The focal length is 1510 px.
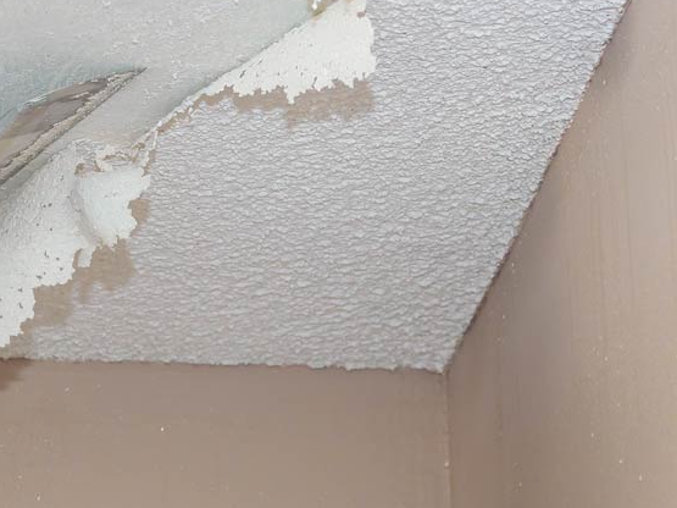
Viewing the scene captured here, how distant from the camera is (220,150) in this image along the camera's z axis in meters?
1.68

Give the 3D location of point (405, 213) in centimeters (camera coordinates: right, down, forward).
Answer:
(8, -5, 185)

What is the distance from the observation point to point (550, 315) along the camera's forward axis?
1.71m

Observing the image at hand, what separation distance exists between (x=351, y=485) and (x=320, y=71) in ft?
2.88

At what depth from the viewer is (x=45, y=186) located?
5.70ft

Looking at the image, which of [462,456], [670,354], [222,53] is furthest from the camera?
[462,456]

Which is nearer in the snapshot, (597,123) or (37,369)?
(597,123)

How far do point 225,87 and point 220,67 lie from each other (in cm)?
2

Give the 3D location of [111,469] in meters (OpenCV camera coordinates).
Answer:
(-0.33, 0.31, 2.17)

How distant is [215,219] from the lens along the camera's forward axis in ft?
6.01

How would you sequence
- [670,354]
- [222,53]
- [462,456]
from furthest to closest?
1. [462,456]
2. [222,53]
3. [670,354]

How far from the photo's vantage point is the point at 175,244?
189cm

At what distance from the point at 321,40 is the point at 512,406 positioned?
0.58m

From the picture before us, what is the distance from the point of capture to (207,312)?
2.10 metres

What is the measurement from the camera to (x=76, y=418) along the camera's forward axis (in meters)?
2.19

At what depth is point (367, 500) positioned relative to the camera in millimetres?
2220

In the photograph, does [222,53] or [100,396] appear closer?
[222,53]

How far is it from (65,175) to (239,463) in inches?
25.9

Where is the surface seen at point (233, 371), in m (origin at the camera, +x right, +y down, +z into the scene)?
(-0.16, 0.18, 2.26)

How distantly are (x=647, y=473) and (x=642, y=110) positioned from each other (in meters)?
0.32

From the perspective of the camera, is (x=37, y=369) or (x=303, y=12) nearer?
(x=303, y=12)

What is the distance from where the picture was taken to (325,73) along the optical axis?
4.98 ft

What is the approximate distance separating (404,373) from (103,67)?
0.91 metres
